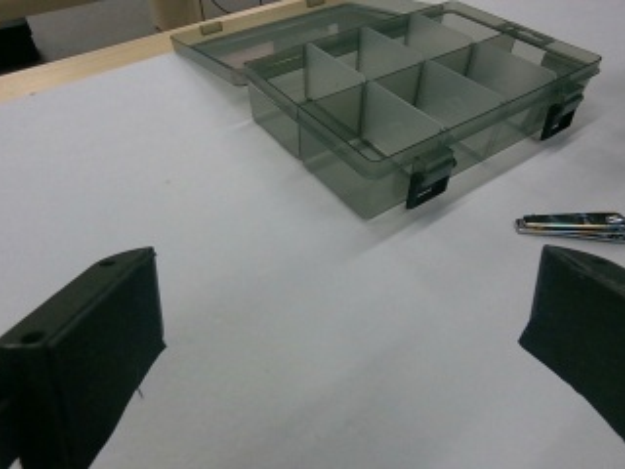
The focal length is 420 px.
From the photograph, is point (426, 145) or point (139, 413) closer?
point (139, 413)

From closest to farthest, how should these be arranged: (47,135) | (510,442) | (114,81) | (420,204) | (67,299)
(67,299) → (510,442) → (420,204) → (47,135) → (114,81)

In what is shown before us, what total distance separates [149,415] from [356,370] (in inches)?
3.20

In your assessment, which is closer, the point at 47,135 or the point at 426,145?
the point at 426,145

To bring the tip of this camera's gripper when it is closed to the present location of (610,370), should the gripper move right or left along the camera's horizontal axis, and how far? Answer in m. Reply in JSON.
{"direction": "right", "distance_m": 0.039}

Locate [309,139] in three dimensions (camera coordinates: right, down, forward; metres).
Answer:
(-0.002, -0.053, 0.239)

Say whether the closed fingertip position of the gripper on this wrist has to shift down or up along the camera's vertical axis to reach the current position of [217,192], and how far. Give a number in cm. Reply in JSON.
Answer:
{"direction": "up", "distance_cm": 3.1}

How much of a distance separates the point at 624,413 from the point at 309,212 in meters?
0.180

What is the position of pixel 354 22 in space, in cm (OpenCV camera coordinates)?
(4.1, -20.9, 41.4)

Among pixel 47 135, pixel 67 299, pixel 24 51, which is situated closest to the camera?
pixel 67 299

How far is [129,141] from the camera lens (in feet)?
0.917

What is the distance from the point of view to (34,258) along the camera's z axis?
0.210m

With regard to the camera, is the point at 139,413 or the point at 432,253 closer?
the point at 139,413

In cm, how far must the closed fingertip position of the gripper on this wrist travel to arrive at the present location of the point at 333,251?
10.3

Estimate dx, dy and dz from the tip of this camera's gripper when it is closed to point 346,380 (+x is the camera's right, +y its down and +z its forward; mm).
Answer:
(4, 52, 56)

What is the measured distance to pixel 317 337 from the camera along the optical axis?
0.598 ft

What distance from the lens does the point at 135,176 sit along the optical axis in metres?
0.255

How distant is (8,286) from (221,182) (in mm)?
118

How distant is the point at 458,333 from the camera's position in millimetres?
184

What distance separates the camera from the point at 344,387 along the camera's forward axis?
166 millimetres

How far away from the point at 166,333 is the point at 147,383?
0.023 m

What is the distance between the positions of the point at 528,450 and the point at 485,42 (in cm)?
25.3

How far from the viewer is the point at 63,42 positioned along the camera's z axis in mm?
1902

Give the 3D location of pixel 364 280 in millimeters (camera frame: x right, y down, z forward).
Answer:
(25, 22, 203)

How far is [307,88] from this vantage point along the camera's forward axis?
297 millimetres

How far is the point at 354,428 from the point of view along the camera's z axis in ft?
0.512

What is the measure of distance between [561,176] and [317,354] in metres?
0.190
